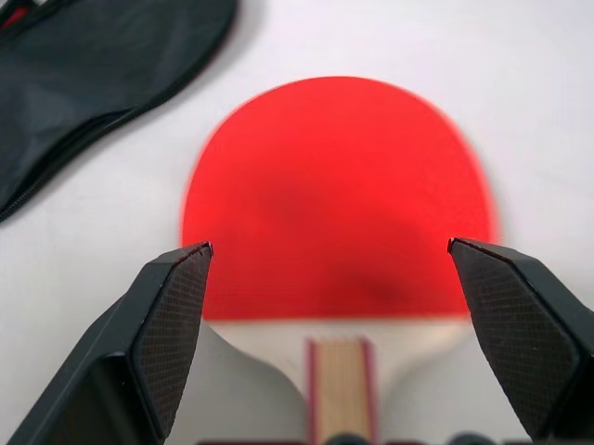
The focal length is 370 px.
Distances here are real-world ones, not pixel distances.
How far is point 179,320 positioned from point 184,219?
106 mm

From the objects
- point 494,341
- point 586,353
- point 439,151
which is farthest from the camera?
point 439,151

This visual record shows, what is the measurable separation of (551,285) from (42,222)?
0.23 meters

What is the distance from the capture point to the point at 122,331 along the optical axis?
0.203ft

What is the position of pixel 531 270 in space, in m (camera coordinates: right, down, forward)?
(0.049, 0.010, 0.075)

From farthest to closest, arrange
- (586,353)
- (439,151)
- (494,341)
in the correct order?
(439,151) → (494,341) → (586,353)

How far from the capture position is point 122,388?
0.06 metres

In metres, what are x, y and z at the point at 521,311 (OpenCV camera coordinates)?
(0.046, 0.018, 0.072)

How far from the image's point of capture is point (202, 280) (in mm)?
99

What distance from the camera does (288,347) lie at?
138 millimetres

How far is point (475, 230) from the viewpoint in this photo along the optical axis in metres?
0.15

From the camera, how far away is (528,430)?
70mm

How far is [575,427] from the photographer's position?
0.06 metres

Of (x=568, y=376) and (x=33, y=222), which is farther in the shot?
(x=33, y=222)

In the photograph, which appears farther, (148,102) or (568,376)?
(148,102)

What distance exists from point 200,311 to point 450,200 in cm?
11.8

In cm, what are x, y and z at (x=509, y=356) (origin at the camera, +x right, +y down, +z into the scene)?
(4.6, 2.8, 7.6)

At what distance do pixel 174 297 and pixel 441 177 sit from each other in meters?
0.14

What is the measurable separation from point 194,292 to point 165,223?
0.11 metres

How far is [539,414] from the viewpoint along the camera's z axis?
0.07 meters

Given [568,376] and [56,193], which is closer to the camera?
[568,376]

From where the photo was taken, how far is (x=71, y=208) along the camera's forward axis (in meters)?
0.20
